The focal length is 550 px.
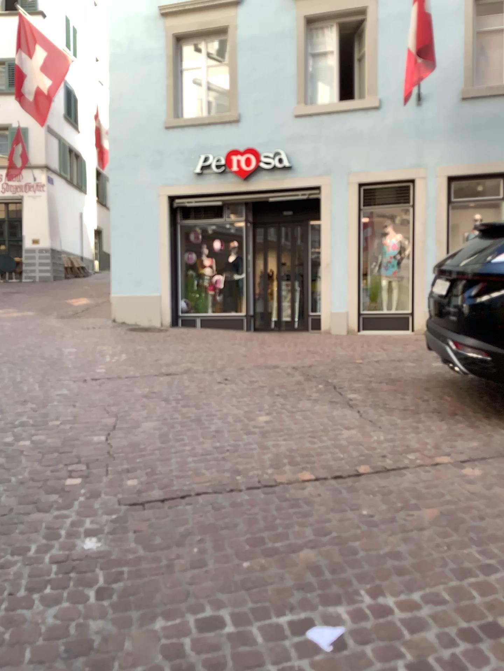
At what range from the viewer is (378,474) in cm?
333

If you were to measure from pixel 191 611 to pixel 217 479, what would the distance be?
3.97 feet

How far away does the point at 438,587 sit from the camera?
7.25 ft

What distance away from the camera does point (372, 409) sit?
182 inches

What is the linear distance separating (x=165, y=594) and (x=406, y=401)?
3161 millimetres

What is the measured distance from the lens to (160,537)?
104 inches

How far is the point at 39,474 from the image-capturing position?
3.34 metres

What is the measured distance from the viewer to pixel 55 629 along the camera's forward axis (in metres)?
2.01

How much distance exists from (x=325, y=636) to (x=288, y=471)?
4.85 feet

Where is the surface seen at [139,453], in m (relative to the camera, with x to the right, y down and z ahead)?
(-0.75, 0.80, 3.67)

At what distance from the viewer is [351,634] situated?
196 cm

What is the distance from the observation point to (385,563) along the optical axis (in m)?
2.39

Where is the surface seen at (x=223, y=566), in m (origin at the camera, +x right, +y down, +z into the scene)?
(-0.13, 1.01, 2.40)

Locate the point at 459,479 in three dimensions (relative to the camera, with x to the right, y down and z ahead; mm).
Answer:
(1203, 853, 3232)

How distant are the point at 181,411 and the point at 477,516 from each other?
8.18 ft

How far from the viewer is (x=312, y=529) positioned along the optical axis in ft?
8.85
